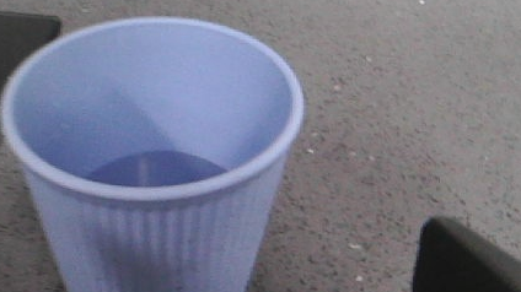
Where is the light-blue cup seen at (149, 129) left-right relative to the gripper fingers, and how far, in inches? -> 0.8 in left, approximately.
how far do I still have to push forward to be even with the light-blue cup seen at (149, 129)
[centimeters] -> Estimated 9.8 cm.
